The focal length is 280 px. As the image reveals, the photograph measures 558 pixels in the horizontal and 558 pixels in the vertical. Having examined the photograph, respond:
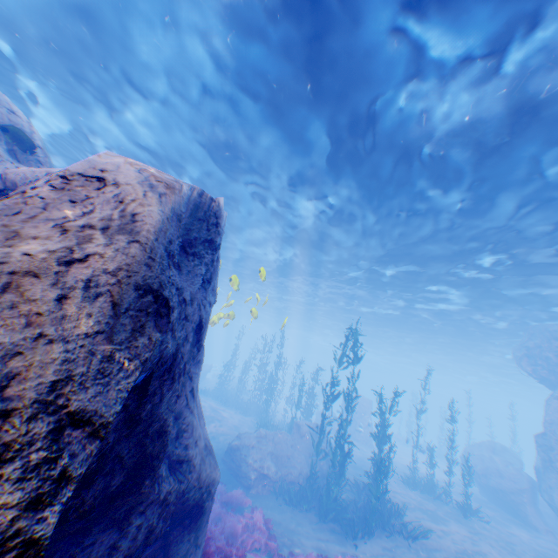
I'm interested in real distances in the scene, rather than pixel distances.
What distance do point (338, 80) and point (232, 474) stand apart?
17838 mm

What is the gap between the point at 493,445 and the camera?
22375mm

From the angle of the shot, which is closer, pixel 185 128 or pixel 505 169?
pixel 505 169

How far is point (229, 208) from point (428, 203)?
37.0 ft

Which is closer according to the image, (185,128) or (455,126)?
(455,126)

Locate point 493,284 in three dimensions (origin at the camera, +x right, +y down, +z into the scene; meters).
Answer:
(13.35, 0.35, 17.33)

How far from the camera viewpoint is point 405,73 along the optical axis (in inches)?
312

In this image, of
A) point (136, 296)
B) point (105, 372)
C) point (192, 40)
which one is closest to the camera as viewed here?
point (105, 372)

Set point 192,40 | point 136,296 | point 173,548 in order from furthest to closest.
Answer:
1. point 192,40
2. point 173,548
3. point 136,296

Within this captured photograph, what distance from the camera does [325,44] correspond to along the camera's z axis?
780cm

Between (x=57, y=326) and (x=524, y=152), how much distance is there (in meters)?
12.6

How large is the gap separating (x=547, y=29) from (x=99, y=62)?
13.6 meters

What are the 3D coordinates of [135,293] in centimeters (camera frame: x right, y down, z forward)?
(-110, 11, 214)

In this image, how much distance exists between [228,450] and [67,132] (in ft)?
63.8

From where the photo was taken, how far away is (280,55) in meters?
8.41

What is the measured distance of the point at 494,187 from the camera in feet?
34.8

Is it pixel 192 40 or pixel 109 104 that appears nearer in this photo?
pixel 192 40

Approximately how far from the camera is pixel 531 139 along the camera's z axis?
8.61 metres

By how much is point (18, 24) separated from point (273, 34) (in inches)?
377

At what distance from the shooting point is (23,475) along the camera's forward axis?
4.12 ft

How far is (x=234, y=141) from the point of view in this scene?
1227 cm

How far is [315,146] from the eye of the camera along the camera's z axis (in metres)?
11.3

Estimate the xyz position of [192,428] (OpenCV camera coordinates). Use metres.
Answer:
(-1.47, 2.53, 4.72)
